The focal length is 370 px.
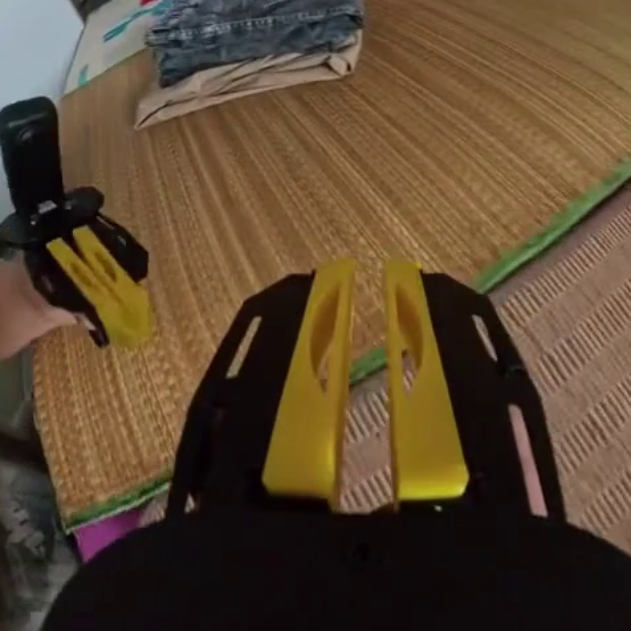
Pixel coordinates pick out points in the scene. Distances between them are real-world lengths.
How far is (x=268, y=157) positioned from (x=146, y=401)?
1.724 feet

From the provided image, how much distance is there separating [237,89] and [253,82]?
46 millimetres

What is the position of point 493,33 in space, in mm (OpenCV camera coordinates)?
(468, -746, 745)

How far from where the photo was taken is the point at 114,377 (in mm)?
634

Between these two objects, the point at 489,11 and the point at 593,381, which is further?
the point at 489,11

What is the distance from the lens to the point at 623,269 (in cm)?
47.4

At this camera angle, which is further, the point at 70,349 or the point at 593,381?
the point at 70,349

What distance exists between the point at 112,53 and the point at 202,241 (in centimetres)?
136.7

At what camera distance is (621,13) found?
26.75 inches

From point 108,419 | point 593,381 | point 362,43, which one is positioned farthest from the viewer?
point 362,43

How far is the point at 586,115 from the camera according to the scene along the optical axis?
1.917ft

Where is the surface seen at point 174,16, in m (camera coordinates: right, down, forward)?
(-0.417, -0.788, 0.782)

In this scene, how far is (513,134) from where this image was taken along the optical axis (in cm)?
61.1

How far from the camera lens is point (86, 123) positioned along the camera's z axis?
1047 millimetres

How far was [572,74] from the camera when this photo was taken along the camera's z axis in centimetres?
63.4

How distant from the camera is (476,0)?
826 millimetres

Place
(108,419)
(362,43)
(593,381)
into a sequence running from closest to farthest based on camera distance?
(593,381) → (108,419) → (362,43)

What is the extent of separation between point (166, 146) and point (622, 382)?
1063mm

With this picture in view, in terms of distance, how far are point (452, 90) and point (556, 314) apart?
542mm

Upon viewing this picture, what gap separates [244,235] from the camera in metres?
0.68

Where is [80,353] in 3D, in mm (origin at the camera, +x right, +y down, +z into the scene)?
(-466, 87, 675)

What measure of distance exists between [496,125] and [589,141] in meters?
0.20
